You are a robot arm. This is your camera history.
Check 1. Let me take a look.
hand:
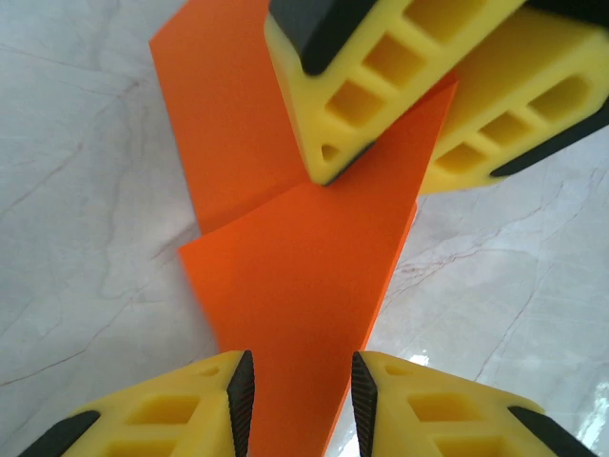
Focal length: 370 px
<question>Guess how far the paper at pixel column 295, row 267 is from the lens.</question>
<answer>Approx. 10.9 cm.</answer>
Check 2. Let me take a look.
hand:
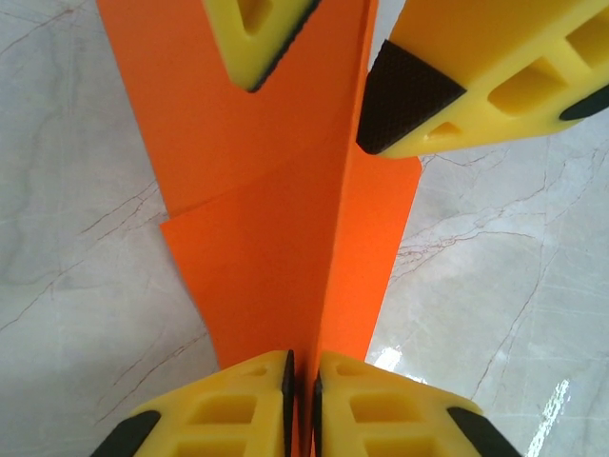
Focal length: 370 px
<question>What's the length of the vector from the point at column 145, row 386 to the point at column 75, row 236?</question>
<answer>Approx. 4.4 cm.</answer>
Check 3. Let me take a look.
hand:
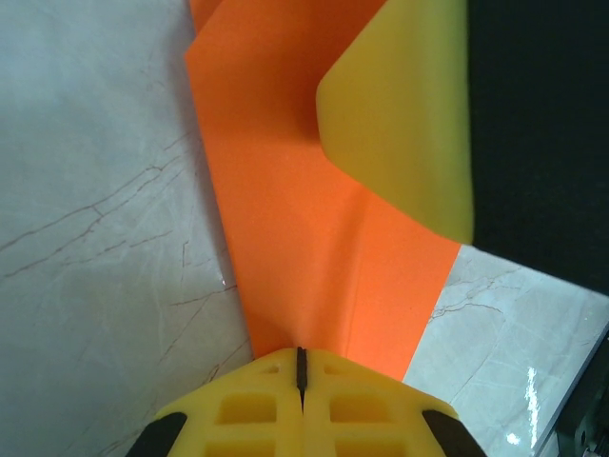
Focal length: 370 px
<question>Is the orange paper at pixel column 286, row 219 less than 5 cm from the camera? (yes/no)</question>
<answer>No.</answer>
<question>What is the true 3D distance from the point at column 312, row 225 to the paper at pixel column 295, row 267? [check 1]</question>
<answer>Approx. 1.4 cm.</answer>
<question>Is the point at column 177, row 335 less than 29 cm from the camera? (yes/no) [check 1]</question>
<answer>Yes.</answer>
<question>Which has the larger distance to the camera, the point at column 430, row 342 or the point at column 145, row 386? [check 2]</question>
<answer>The point at column 430, row 342.</answer>
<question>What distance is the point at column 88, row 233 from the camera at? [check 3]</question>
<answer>Approx. 6.4 cm.</answer>
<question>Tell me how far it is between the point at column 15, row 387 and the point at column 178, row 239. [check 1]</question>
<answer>Approx. 6.6 cm.</answer>
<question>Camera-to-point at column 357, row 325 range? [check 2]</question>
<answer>Approx. 12.3 cm.</answer>
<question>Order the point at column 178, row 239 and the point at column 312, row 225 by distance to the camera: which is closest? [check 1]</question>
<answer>The point at column 312, row 225.</answer>
